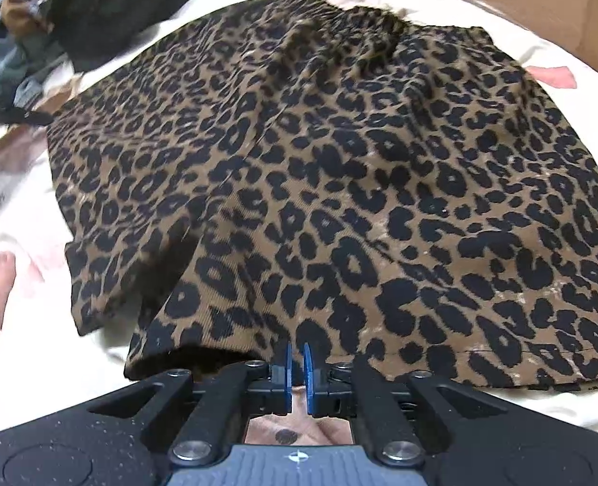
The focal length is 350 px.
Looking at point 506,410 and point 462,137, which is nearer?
point 506,410

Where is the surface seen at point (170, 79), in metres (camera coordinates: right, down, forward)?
(-0.145, -0.187, 0.354)

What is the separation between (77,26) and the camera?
0.409 m

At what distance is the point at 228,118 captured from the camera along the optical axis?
302 mm

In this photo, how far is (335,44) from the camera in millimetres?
322

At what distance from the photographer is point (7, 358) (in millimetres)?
225

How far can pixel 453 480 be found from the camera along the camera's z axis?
0.146ft

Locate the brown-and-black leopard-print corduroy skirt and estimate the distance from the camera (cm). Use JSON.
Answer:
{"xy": [352, 188], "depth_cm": 24.8}

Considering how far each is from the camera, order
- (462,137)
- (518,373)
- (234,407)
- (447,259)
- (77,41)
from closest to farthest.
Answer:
1. (234,407)
2. (518,373)
3. (447,259)
4. (462,137)
5. (77,41)

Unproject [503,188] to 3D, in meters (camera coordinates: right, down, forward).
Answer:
(0.152, -0.042, 0.232)

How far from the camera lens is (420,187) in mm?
243

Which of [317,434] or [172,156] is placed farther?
[172,156]

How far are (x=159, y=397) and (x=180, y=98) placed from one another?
0.332 metres

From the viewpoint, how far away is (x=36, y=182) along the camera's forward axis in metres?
0.331

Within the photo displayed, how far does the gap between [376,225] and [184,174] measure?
0.150 m

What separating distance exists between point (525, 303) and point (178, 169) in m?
0.271

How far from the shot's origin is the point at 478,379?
16.3 cm

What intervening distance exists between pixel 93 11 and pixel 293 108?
1.408 ft
